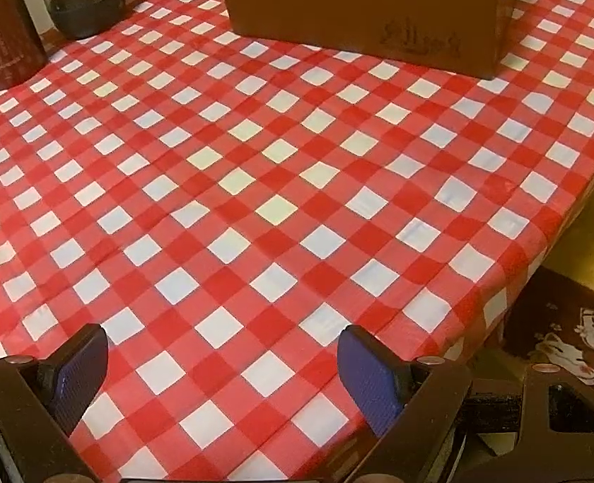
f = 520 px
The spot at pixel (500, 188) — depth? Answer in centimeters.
The camera is 43.0 cm from the spot at pixel (500, 188).
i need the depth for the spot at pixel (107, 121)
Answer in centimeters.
Looks like 57.2 cm.
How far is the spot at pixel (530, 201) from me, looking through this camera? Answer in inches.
16.4 in, roughly.
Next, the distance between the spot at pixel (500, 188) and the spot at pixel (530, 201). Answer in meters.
That's roughly 0.029 m.
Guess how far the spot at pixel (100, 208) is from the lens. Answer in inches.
That's 18.9 in.
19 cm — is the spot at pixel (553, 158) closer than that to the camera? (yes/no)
No
